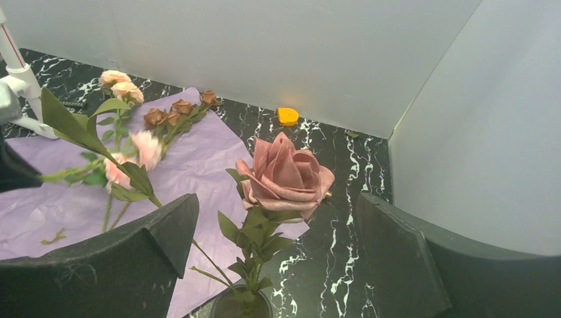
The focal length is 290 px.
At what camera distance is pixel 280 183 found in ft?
0.491

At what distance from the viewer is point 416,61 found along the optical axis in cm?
67.2

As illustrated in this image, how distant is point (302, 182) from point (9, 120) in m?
0.363

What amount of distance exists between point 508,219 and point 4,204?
841 millimetres

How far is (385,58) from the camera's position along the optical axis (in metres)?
0.680

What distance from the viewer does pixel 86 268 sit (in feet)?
0.209

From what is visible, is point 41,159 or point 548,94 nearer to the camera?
point 548,94

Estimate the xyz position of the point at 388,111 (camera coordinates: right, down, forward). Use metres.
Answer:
(0.298, -0.139, 0.791)

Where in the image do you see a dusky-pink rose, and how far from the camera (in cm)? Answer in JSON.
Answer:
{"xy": [284, 173], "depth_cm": 14.8}

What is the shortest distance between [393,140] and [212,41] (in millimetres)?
565

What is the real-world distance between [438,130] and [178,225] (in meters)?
0.594

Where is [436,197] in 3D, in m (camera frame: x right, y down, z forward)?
(0.287, 0.066, 0.527)

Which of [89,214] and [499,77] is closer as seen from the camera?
[499,77]

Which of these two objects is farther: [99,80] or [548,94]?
[99,80]

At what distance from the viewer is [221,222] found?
0.236 meters

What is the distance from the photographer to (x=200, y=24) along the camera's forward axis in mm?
689

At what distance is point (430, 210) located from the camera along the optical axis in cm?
53.7

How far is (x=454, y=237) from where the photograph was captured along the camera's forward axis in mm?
85
